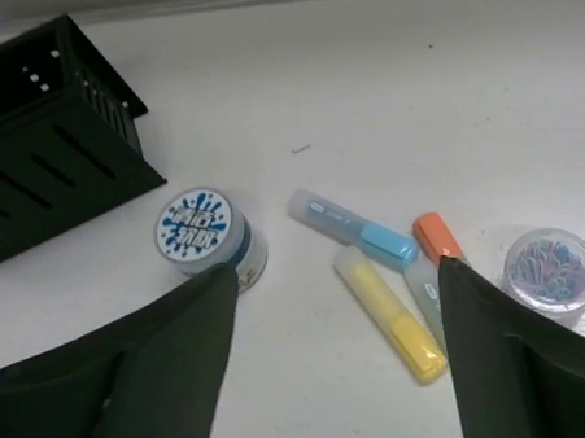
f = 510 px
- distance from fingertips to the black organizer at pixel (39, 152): 35.4 cm
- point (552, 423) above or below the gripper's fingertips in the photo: below
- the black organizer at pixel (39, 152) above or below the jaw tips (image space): above
